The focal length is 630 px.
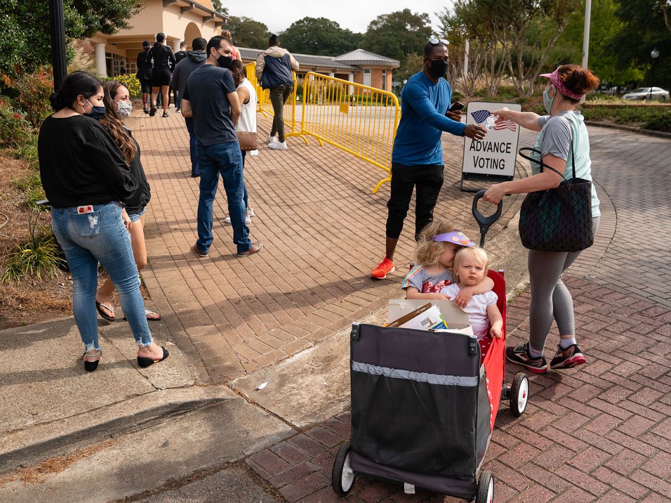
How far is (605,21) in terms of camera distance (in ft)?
154

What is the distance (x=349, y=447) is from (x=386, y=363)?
538 millimetres

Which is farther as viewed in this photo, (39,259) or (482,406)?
(39,259)

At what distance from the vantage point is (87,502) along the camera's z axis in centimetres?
315

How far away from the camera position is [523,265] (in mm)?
6595

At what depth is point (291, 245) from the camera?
714cm

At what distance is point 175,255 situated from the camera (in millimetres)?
6639

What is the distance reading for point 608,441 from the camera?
11.6 ft

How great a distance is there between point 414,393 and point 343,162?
8583 mm

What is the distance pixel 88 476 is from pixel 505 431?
2.35 m

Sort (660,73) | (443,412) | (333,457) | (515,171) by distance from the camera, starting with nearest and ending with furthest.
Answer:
(443,412) < (333,457) < (515,171) < (660,73)

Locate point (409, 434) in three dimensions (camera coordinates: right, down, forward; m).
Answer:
(0.34, 0.85, 2.88)

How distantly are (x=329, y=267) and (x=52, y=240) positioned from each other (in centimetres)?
273

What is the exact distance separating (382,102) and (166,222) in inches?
176

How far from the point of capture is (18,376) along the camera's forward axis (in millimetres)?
4132

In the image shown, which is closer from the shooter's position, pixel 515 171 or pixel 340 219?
pixel 340 219

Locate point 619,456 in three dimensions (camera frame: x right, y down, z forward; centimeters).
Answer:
(155, 112, 341)

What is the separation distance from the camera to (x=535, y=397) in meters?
4.05

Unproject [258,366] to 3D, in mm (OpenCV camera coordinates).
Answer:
(-551, 829, 4501)

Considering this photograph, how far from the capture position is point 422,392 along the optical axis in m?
2.82

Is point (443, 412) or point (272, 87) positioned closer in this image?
point (443, 412)

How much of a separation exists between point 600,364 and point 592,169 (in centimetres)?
856

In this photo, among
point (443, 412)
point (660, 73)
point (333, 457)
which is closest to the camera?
point (443, 412)
